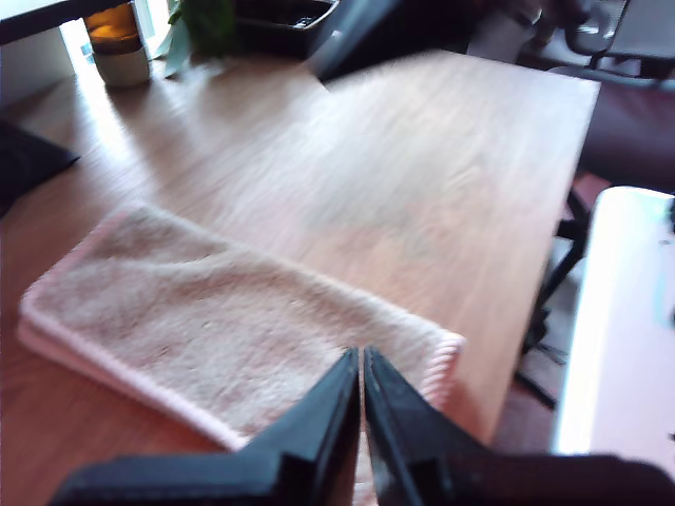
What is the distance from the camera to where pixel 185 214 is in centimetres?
41.8

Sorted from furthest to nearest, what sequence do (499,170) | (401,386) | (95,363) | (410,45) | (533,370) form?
(533,370)
(499,170)
(95,363)
(410,45)
(401,386)

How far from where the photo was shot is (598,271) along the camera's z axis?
1.262 feet

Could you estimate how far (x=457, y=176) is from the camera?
0.470 metres

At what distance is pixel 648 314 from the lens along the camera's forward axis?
34.9 cm

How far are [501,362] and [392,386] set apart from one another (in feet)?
0.772

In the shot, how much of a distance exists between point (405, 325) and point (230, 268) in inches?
5.61

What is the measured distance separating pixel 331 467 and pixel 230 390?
0.726 feet

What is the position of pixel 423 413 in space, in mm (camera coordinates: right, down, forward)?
(15, 30, 92)

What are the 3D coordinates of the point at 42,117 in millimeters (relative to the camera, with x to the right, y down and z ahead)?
(-336, -157, 533)

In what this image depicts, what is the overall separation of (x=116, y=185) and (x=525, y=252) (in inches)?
14.59

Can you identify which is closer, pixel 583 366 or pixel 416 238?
pixel 583 366

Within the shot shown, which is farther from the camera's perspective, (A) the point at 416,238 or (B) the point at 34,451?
(A) the point at 416,238

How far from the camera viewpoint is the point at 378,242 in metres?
0.397

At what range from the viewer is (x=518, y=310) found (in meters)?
0.350

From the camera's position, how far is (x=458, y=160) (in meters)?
0.489

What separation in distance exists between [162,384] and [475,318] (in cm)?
21.4

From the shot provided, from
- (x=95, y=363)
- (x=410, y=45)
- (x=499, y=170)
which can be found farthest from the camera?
(x=499, y=170)

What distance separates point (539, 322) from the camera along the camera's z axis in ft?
4.059

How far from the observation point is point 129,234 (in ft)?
1.299

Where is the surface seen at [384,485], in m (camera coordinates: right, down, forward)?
(0.008, 0.046, 0.097)

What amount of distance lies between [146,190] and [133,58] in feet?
0.750

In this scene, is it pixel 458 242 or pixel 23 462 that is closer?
pixel 23 462
